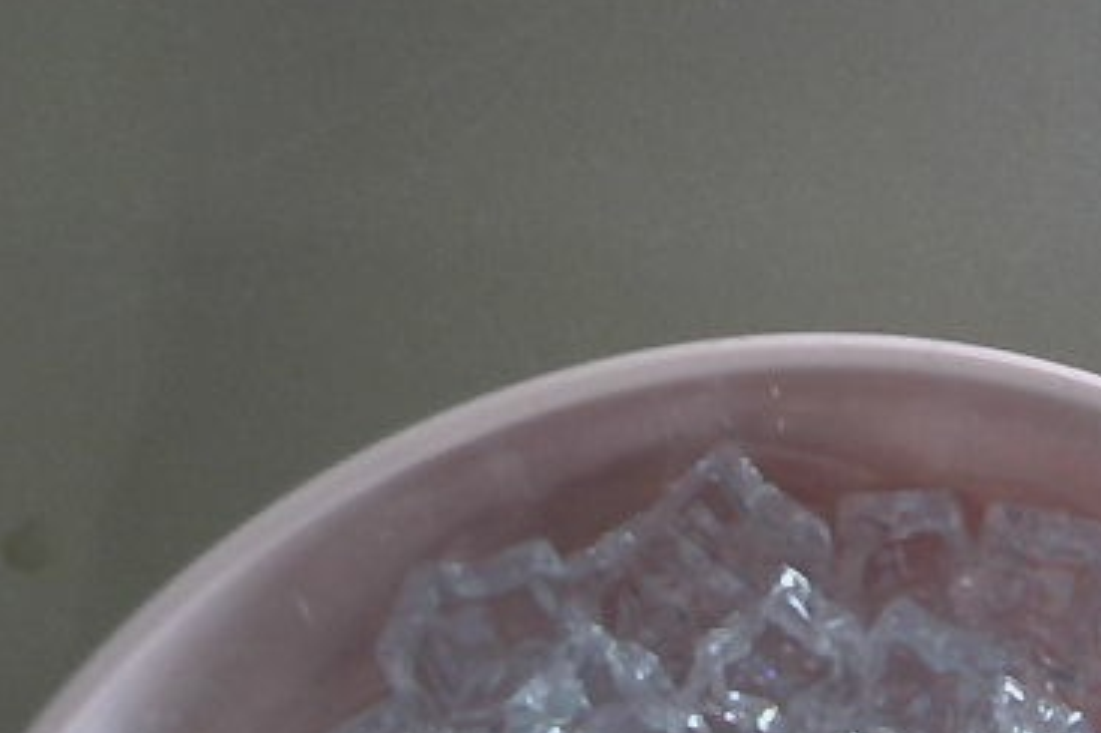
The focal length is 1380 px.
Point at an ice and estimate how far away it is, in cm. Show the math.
Position in the image: (902, 537)
Edge pixels: (839, 554), (967, 554)
Span in the image = 967 − 839 = 128 px
Real span ≈ 1.9 cm
Distance = focal length × real span / span in the image = 1380 × 1.9 / 128 = 20.5 cm
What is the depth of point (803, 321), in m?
0.247
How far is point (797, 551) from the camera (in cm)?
20.3
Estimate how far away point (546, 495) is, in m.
0.200
